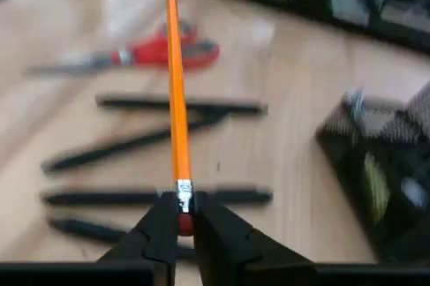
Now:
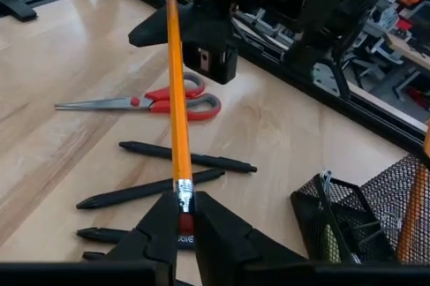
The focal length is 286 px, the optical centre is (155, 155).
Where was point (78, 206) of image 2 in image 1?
[44, 169]
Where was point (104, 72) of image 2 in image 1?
[81, 34]
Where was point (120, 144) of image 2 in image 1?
[98, 101]
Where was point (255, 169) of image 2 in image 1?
[266, 108]
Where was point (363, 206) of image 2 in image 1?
[410, 127]
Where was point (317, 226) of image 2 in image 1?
[352, 165]
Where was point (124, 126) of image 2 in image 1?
[104, 82]
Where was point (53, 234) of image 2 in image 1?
[14, 202]
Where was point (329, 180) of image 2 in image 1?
[361, 105]
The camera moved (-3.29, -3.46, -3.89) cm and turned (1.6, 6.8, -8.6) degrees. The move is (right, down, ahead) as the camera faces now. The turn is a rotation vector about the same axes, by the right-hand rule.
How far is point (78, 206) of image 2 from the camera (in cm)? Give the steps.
Same point in image 1: (44, 169)
Lens distortion: small
Corrected for the turn = (44, 169) rotated by (-1.6, -6.8, 8.6) degrees = (1, 158)
Disparity in x = 1 - 78 = -77 px
Pixels from centre = 1 - 155 = -154 px
Depth = (focal length × move right - pixels from centre × move ahead) / disparity = (286 × (-3.29) - (-154) × (-3.89)) / (-77) = (-940.94 - 599.06) / (-77) = -1540 / (-77) = 20.0 cm
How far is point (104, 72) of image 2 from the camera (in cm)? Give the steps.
Same point in image 1: (81, 34)
Lens distortion: small
Corrected for the turn = (81, 34) rotated by (-1.6, -6.8, 8.6) degrees = (64, 27)
Disparity in y = 27 - 72 = -45 px
Pixels from centre = 27 - 155 = -128 px
Depth = (focal length × move down - pixels from centre × move ahead) / disparity = (286 × (-3.46) - (-128) × (-3.89)) / (-45) = (-989.56 - 497.92) / (-45) = -1487.48 / (-45) = 33.1 cm
